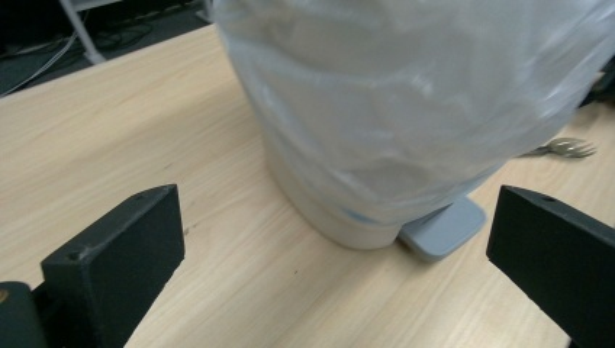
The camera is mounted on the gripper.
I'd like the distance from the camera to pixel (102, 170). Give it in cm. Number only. 31.5
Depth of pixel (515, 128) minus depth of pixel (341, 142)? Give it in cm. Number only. -3.4
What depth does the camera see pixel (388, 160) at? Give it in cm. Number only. 14.4
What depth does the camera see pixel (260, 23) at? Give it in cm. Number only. 16.0
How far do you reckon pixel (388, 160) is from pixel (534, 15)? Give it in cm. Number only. 7.3
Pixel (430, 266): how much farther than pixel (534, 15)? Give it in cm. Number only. 15.9
